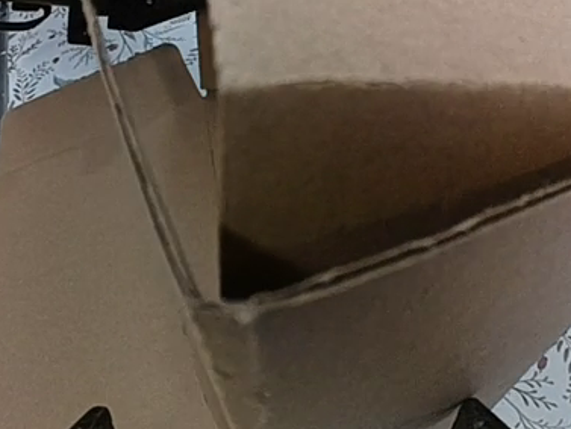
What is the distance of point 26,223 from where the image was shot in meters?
0.32

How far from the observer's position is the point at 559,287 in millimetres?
73

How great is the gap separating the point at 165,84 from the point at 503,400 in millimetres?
304

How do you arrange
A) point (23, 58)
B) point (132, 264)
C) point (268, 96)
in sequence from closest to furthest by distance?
point (268, 96), point (132, 264), point (23, 58)

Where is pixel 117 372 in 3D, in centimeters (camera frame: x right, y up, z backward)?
(-8.7, -8.3, -25.2)

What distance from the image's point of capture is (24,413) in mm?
239

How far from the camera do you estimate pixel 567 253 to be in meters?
0.06

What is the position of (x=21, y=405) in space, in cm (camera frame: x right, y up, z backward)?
(-14.0, -10.6, -24.2)

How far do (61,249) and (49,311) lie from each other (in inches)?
1.68

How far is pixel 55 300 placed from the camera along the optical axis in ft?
0.92

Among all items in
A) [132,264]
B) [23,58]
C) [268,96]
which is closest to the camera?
[268,96]

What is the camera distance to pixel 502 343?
0.08 meters

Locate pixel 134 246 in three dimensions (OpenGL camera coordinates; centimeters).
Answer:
(-8.9, -2.0, -29.6)

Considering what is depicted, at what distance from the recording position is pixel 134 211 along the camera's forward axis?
12.23 inches

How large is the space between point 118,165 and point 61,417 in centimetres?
16.9

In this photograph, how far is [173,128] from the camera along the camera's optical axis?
0.33m

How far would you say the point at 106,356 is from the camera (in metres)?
0.26

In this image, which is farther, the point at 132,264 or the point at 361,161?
the point at 132,264

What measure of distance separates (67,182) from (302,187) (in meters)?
0.32

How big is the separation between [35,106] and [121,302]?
0.21 metres

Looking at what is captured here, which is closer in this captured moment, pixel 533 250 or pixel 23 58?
pixel 533 250

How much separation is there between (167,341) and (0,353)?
10.3 cm
